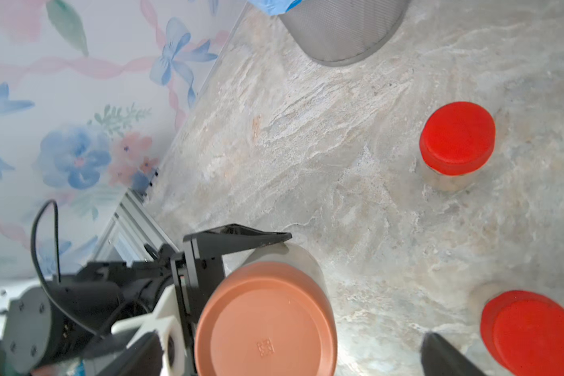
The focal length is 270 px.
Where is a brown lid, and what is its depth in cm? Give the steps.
Location: (265, 342)
Opposite edges: (195, 344), (336, 344)
Apparent size = 336 − 195 = 141 px
True size ≈ 7.8 cm
Depth = focal length × true size ÷ apparent size = 270 × 7.8 ÷ 141 = 14.9 cm
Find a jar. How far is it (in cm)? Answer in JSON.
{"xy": [457, 140], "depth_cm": 28.0}
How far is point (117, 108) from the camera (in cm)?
60.8
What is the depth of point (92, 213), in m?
0.68
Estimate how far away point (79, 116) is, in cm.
56.1
